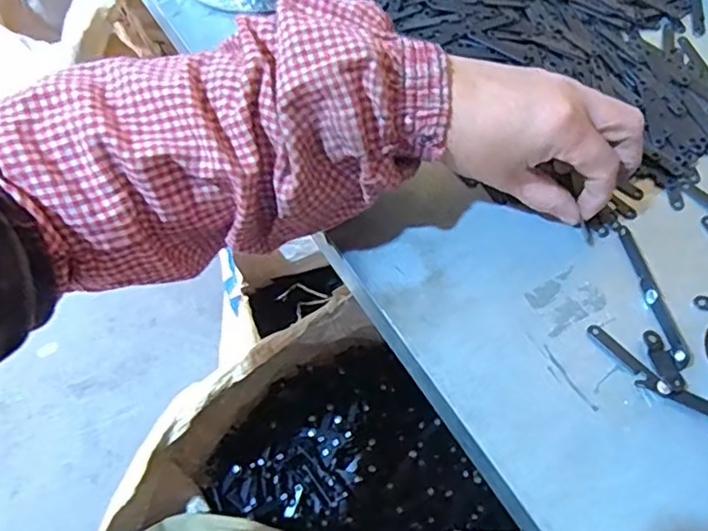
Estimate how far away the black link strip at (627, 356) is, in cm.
33.0
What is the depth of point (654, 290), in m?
0.348
